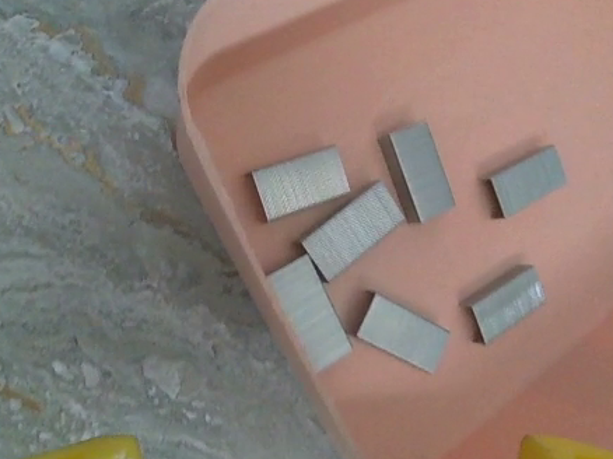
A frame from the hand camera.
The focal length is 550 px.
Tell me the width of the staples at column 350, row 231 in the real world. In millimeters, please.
12 mm
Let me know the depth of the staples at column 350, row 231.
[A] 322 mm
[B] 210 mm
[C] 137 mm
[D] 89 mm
C
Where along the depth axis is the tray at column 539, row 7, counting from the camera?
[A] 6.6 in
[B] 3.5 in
A
